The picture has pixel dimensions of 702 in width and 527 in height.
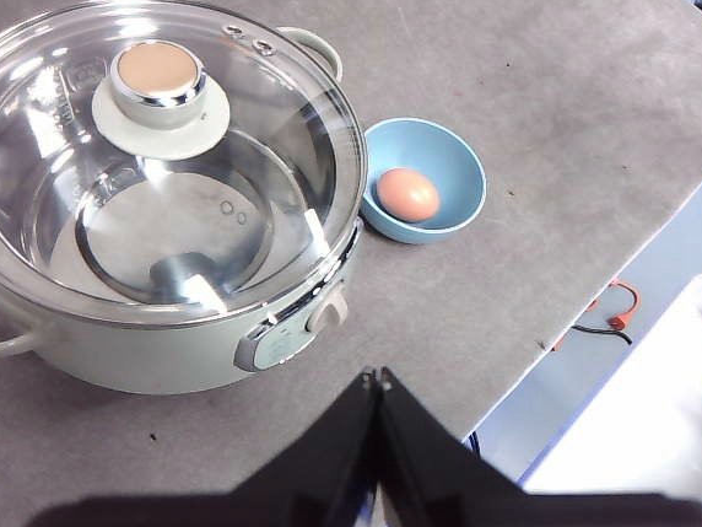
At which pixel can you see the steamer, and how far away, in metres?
[160, 335], 0.290 metres

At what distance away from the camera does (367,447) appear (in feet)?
0.347

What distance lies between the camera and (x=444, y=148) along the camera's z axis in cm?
50.9

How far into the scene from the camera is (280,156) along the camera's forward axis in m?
0.436

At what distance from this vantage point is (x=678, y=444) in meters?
0.485

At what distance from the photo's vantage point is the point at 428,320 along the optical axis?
1.537ft

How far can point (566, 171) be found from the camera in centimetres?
57.9

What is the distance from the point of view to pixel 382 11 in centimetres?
64.1

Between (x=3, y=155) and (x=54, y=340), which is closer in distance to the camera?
(x=54, y=340)

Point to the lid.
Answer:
(160,163)

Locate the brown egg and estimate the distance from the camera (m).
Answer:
(406, 194), 0.477 m

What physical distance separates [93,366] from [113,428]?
0.258 feet

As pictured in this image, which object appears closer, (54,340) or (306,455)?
(306,455)

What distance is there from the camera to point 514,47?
65.8cm

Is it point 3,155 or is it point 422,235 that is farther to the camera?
point 422,235

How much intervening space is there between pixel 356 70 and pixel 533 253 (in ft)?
0.866

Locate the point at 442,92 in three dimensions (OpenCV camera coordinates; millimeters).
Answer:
(98, -184, 600)

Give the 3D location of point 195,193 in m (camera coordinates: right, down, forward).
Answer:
(-0.118, -0.053, 0.432)

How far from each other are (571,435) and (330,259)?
0.300m

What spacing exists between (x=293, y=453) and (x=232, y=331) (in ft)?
0.725
